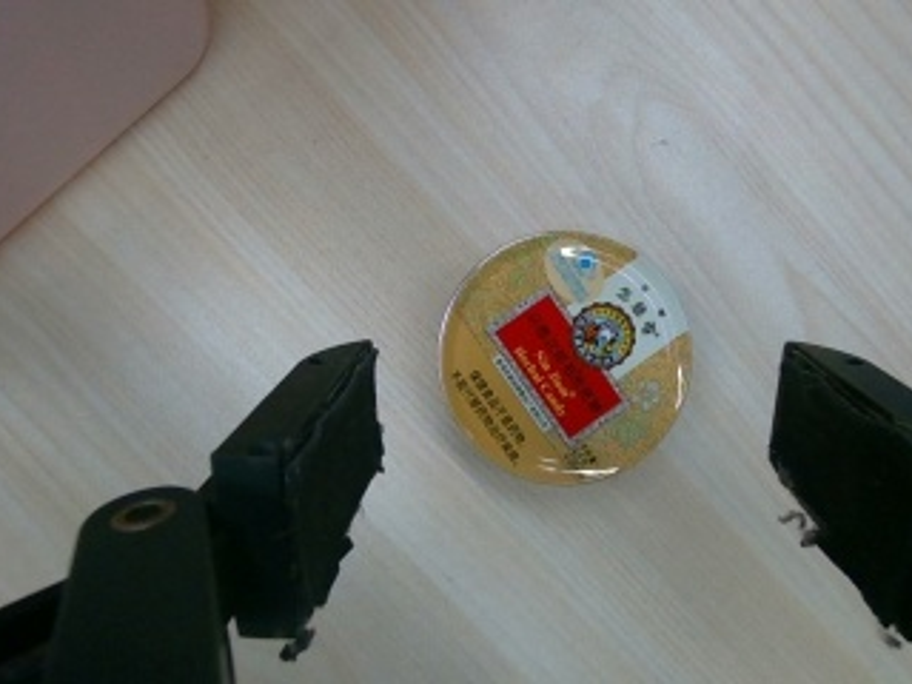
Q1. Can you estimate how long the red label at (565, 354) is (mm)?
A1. I make the red label at (565, 354) about 36 mm.

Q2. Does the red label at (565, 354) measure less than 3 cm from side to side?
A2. Yes

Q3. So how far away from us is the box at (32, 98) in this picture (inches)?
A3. It's roughly 5.8 in from the lens.

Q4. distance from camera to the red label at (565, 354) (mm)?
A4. Estimated at 169 mm.

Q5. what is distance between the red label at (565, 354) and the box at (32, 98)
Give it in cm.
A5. It's about 14.6 cm.

